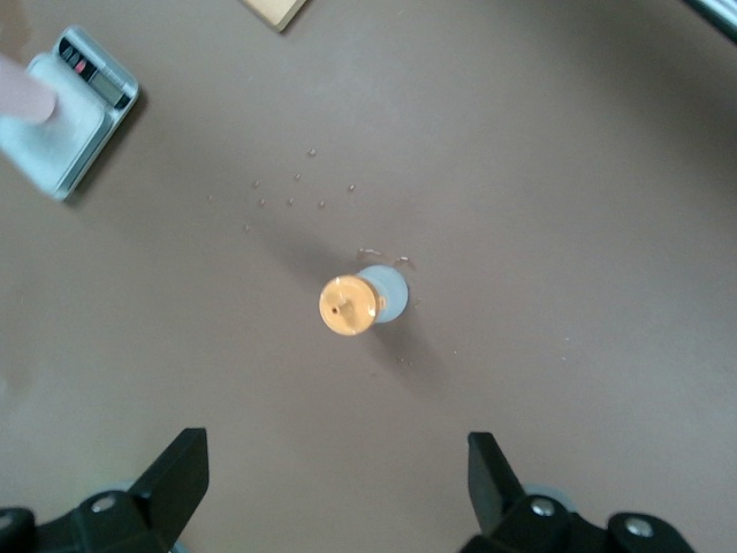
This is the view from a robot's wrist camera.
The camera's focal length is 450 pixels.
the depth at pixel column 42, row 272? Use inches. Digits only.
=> 26.0
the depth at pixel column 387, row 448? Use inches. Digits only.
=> 22.2
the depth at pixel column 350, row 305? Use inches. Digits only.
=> 15.6
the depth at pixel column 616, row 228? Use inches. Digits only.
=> 19.7
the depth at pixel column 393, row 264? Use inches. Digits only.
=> 21.8
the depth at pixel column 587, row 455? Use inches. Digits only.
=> 20.3
